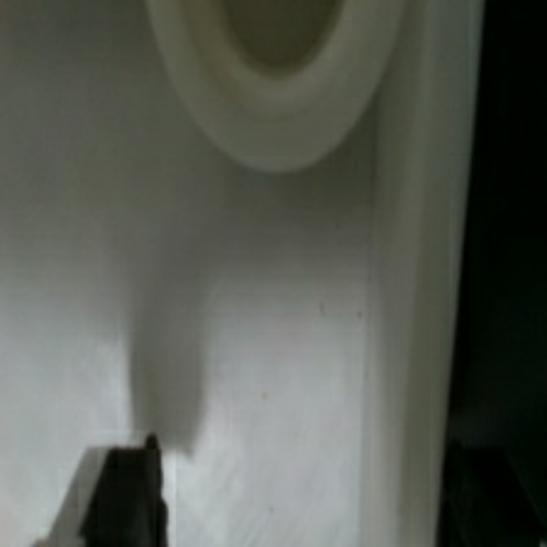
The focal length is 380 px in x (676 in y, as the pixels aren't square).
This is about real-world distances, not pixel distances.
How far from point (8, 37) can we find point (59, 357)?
0.039 m

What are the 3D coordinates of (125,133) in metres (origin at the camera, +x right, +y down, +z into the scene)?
(-0.031, -0.016, 0.079)

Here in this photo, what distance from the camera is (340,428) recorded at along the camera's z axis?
0.302 feet

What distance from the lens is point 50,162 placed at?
80 mm

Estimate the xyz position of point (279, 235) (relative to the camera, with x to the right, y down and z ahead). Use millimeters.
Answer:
(0, -4, 83)

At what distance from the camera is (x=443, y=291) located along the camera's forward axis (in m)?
0.075

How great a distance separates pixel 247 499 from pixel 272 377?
0.067 feet

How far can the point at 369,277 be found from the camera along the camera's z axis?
0.268 ft

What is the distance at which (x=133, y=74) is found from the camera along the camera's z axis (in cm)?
7.7

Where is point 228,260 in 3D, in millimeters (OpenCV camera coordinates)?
(-11, -1, 84)

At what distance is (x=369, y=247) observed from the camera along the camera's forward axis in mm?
81

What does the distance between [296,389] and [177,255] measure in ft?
0.106

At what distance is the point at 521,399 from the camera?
0.260ft

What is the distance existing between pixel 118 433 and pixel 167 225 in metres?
0.032

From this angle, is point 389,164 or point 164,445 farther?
point 164,445

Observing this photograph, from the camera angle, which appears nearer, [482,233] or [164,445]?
[482,233]

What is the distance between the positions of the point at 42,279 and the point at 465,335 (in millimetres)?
89

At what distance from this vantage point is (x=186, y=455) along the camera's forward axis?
3.70 inches

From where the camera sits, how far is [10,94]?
78 mm

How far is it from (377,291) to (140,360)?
0.054 m
